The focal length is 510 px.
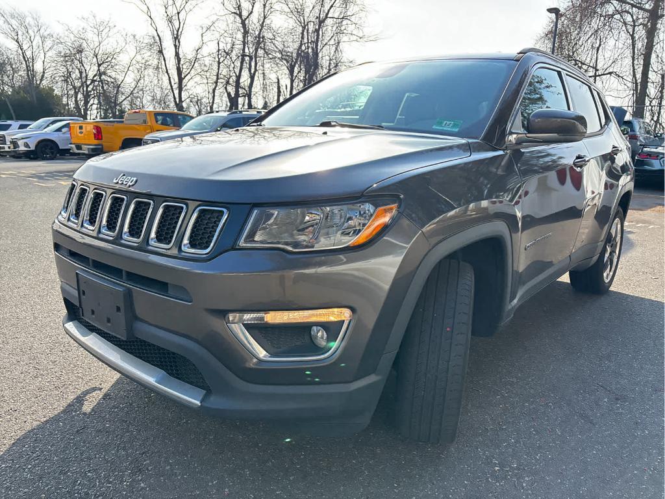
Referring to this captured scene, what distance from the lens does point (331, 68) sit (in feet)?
88.1

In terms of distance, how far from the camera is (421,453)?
207 cm

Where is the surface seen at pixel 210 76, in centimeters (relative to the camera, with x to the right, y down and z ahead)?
(-897, -1274, 3791)

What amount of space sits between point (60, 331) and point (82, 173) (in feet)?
4.55

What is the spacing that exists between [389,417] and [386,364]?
46cm

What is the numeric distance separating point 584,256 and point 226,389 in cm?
266

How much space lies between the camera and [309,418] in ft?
5.42

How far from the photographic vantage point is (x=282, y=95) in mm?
33062

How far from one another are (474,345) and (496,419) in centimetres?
80

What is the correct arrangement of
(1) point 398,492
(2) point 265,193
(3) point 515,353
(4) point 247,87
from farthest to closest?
(4) point 247,87 > (3) point 515,353 > (1) point 398,492 > (2) point 265,193

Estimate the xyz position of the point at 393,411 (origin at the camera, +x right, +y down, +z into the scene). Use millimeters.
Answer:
(236, 624, 1982)

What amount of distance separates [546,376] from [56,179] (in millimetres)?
11646

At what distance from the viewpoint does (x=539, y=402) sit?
2502 millimetres

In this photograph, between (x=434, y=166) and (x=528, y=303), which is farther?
(x=528, y=303)

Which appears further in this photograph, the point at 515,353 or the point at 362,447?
the point at 515,353

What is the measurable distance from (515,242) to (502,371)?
90cm

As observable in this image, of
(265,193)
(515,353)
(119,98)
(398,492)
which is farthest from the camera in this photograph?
(119,98)

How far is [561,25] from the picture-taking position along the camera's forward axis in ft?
75.8

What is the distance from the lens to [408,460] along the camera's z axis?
2025 millimetres

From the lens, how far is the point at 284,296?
153 cm

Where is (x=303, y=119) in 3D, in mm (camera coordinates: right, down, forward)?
(-167, -752, 2975)

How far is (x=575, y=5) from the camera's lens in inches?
835

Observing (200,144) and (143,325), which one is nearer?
(143,325)
